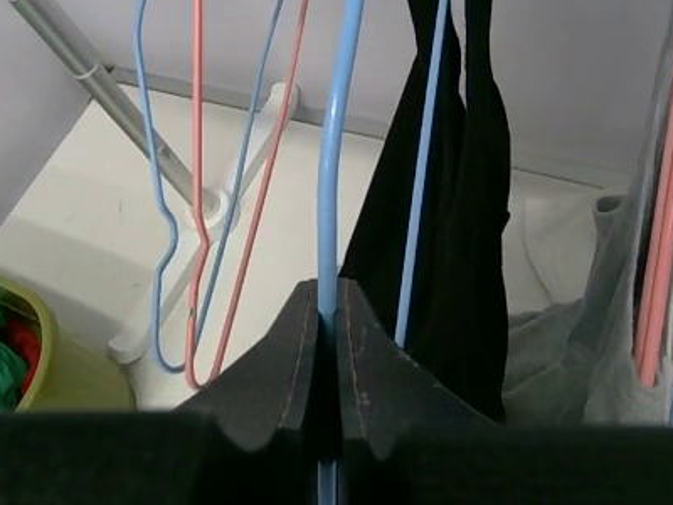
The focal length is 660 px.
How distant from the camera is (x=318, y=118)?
783 millimetres

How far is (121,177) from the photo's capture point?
83.1 cm

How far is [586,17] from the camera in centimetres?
49.7

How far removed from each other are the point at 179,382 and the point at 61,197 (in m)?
0.339

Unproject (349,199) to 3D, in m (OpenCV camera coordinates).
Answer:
(0.013, -0.058, 0.707)

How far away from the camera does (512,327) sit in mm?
574

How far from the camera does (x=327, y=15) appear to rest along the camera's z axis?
24.95 inches

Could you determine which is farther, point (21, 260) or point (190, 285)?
point (21, 260)

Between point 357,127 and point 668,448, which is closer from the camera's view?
point 668,448

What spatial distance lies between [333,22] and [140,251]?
0.342 meters

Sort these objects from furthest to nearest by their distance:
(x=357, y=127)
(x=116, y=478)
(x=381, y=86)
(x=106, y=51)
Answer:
(x=106, y=51), (x=357, y=127), (x=381, y=86), (x=116, y=478)

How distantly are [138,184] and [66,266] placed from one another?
0.132 m

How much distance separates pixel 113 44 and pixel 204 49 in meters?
0.184

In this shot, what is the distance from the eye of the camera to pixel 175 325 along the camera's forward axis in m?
0.698

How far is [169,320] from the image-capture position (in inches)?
27.66

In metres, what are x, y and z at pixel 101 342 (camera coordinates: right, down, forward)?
(-0.255, 0.097, 0.716)

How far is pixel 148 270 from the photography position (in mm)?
743

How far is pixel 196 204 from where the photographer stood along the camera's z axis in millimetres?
692

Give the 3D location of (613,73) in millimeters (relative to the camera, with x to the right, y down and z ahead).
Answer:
(227, -147, 531)

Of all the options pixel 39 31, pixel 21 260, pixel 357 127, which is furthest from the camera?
pixel 21 260

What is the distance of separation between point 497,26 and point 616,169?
0.195 m

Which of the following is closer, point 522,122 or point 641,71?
point 641,71

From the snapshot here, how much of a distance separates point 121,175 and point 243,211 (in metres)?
0.197
